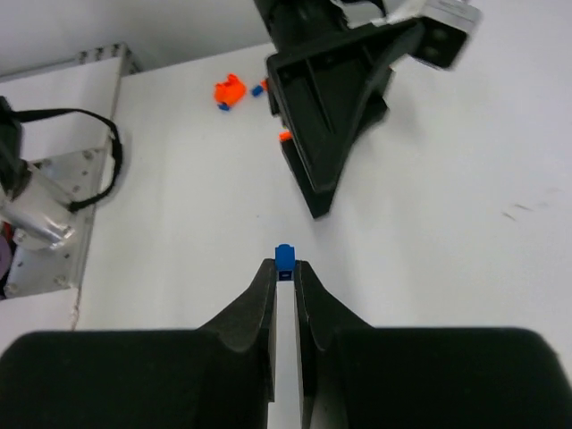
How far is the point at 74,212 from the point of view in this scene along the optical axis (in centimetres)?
42.4

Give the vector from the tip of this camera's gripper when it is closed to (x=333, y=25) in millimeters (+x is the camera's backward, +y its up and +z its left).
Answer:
(-101, 160, -32)

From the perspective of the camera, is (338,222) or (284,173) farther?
(284,173)

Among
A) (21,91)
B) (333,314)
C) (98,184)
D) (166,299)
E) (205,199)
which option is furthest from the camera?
(21,91)

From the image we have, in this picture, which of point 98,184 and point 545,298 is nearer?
point 545,298

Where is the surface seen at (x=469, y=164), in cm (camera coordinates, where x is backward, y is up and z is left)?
(-38.4, 5.9, -19.5)

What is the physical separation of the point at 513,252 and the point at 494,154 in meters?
0.12

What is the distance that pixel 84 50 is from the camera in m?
0.62

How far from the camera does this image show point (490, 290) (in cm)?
31.9

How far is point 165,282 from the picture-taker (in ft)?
1.23

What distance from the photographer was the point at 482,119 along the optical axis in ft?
1.34

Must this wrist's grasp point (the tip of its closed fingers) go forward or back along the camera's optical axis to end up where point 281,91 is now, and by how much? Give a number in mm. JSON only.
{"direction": "forward", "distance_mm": 61}

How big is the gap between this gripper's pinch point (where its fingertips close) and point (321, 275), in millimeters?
209

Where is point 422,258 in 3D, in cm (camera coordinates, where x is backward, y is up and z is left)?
(-34.3, -3.9, -12.7)

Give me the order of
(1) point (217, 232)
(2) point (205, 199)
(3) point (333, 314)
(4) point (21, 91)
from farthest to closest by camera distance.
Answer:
(4) point (21, 91)
(2) point (205, 199)
(1) point (217, 232)
(3) point (333, 314)

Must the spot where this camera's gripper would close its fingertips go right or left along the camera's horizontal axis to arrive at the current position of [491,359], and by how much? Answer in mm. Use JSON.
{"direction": "right", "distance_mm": 21}

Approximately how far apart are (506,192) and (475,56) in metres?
0.21

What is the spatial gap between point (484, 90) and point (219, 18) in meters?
0.43

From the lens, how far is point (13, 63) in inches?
24.85

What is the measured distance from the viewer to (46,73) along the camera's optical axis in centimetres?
58.4

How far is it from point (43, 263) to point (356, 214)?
0.36 meters

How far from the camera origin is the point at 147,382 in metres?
0.03

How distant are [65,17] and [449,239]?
2.195 feet

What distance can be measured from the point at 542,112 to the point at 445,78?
0.12m

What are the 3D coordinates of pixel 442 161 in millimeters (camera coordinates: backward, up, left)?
(-391, 64, -168)

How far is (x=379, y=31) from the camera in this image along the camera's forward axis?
21.2cm

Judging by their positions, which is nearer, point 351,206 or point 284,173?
point 351,206
